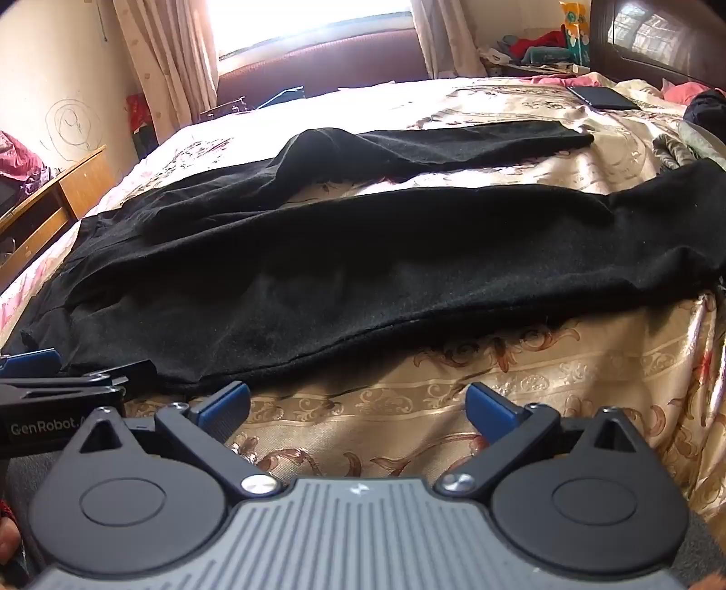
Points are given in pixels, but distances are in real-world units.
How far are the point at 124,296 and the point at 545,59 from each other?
78.39 inches

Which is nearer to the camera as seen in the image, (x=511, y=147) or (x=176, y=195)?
(x=511, y=147)

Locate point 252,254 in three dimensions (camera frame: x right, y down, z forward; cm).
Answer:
(-8.1, -3.8, 24.9)

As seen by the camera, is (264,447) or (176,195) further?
(176,195)

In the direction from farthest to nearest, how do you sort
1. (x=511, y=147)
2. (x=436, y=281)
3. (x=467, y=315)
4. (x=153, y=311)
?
(x=511, y=147)
(x=153, y=311)
(x=436, y=281)
(x=467, y=315)

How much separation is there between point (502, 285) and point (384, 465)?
0.11m

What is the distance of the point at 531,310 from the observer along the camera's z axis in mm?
154

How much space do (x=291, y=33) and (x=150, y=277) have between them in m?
2.33

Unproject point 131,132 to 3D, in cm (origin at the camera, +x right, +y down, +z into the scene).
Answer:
(-165.1, -125.4, 180.9)

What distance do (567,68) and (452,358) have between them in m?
1.89

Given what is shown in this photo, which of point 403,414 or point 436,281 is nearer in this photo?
point 403,414

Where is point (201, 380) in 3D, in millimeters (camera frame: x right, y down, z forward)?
(-90, 44, 176)

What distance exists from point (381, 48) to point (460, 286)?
2.18 m

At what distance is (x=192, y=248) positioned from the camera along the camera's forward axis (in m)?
0.26

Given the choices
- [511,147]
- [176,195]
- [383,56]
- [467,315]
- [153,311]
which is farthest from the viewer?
[383,56]

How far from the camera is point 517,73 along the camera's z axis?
135.6cm

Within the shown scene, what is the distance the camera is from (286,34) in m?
1.71

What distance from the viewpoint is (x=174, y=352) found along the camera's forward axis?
0.20m

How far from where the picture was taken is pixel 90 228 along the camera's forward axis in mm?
399

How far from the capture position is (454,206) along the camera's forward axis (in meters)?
0.22

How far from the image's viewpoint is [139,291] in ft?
0.83

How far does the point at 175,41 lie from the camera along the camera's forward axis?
148.5 cm

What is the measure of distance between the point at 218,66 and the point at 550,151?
2410 millimetres
